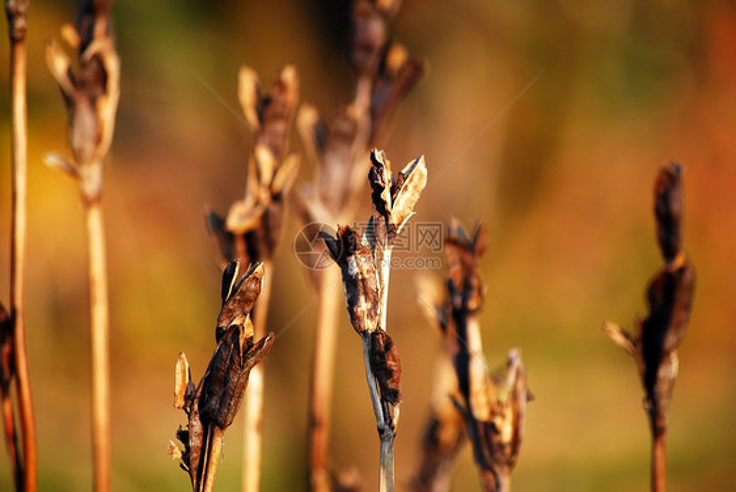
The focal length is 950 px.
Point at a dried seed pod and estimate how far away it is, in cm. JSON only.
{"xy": [662, 305], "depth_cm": 41.4}
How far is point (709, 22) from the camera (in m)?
0.770
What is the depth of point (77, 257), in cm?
72.8
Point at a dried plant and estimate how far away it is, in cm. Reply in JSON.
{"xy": [345, 189], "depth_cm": 51.7}
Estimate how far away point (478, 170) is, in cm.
77.3
